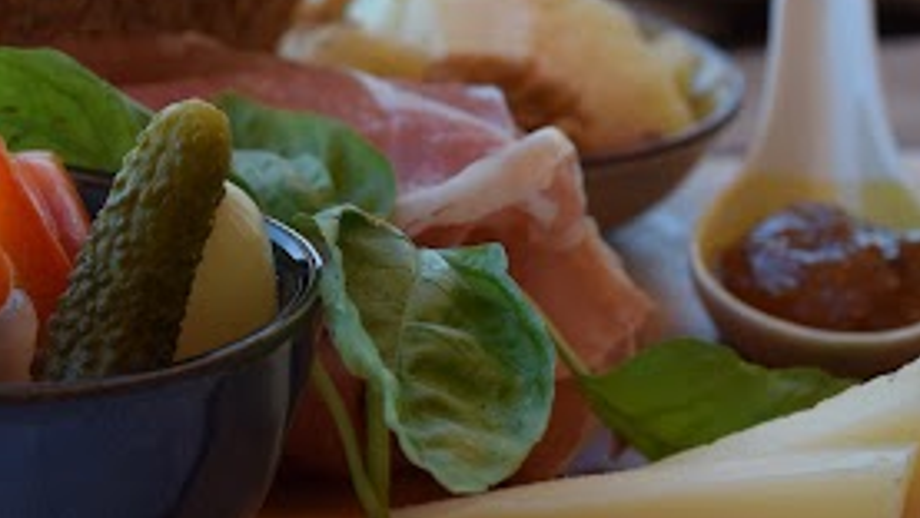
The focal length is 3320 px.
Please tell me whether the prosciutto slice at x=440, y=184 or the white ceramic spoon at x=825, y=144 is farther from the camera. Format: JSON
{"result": "white ceramic spoon"}
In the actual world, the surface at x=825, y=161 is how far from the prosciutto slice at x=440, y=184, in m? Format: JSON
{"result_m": 0.13}
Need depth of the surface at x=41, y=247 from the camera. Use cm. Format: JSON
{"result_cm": 46}
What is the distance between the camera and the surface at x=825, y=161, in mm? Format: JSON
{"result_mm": 645}
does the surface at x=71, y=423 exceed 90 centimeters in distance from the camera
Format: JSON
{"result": false}
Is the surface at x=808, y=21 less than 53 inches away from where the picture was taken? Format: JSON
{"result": true}
